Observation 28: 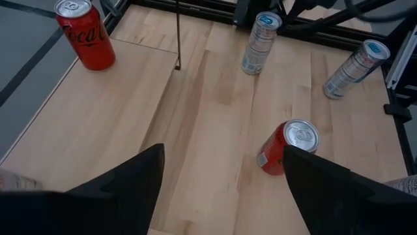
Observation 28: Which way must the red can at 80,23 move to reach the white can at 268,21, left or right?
right
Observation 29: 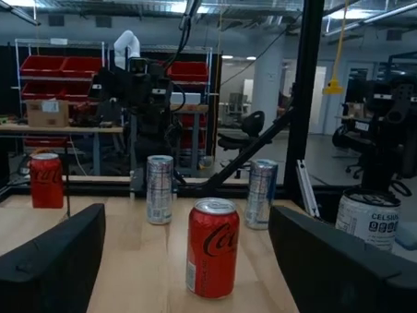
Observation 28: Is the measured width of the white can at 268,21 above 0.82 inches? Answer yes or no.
yes
